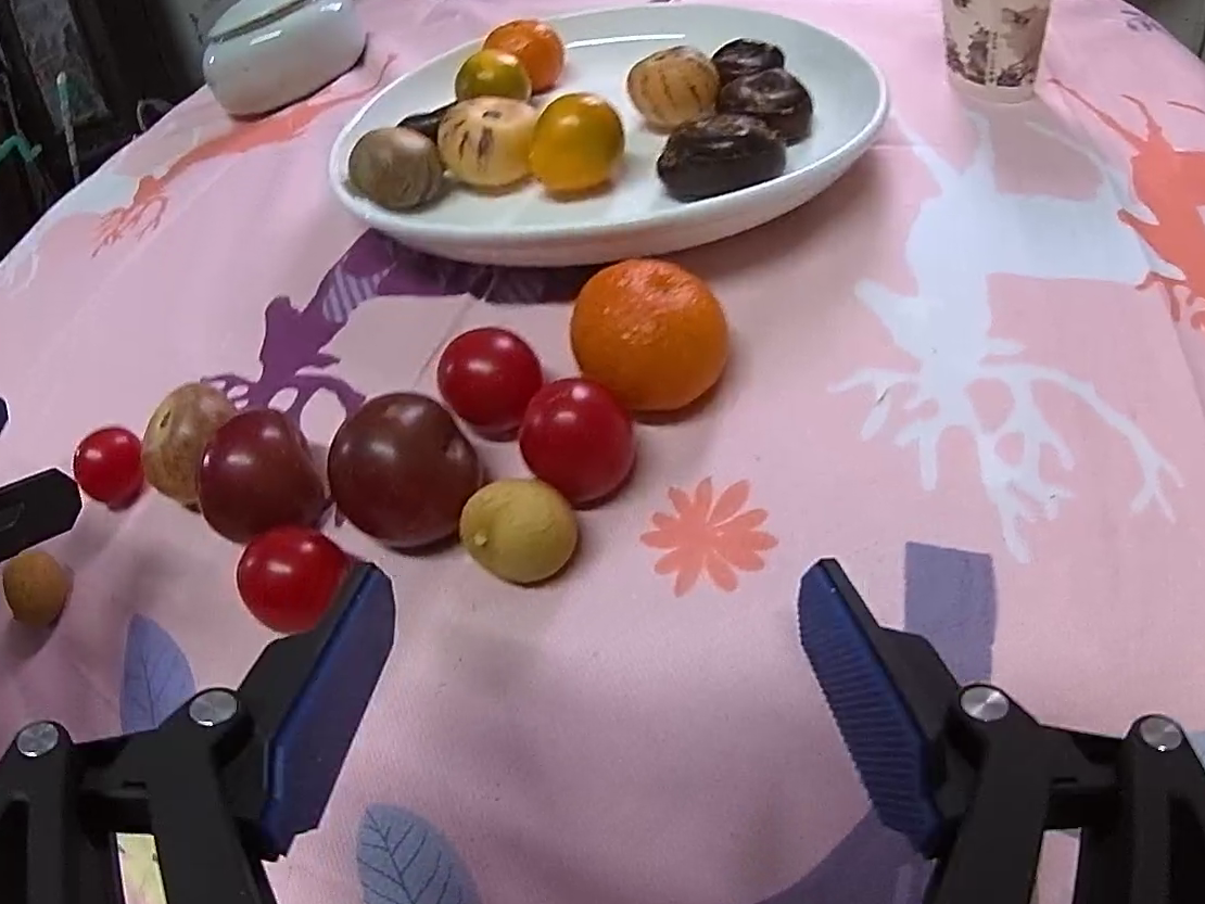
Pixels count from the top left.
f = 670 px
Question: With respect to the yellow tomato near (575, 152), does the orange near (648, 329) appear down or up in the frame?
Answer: down

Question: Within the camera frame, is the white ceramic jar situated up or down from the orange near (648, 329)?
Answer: up

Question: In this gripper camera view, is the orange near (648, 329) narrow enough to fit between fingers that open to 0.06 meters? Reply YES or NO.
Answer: YES

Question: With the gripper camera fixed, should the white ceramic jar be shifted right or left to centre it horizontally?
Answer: right

